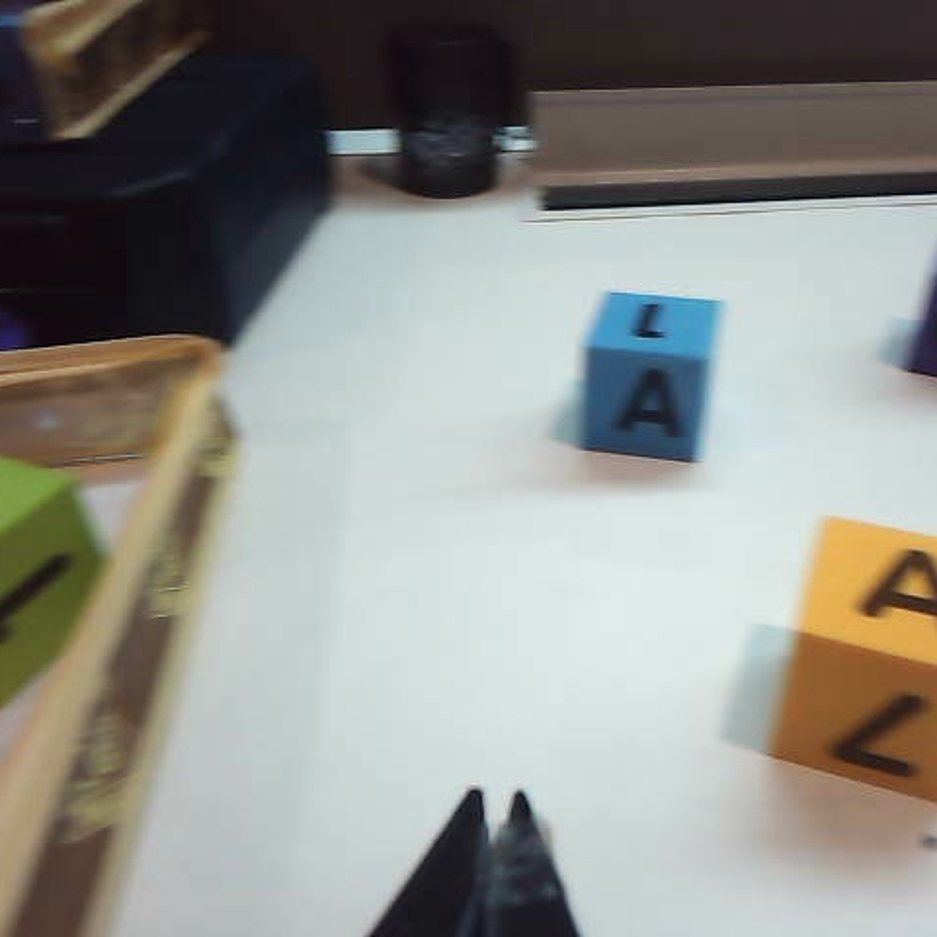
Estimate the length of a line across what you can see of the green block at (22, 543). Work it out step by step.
Actual size ≈ 6.8 cm
Endpoints: (22, 461), (22, 688)
Apparent size = 688 − 461 = 227 px
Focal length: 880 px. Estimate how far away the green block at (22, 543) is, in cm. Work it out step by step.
Distance = focal length × actual size / apparent size = 880 × 6.8 / 227 = 26.4 cm
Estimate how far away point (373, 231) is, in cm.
57.9
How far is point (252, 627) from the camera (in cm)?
29.2
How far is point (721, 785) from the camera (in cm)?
24.4
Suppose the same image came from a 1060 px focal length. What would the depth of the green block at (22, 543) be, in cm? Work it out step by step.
Distance = focal length × actual size / apparent size = 1060 × 6.8 / 227 = 31.8 cm
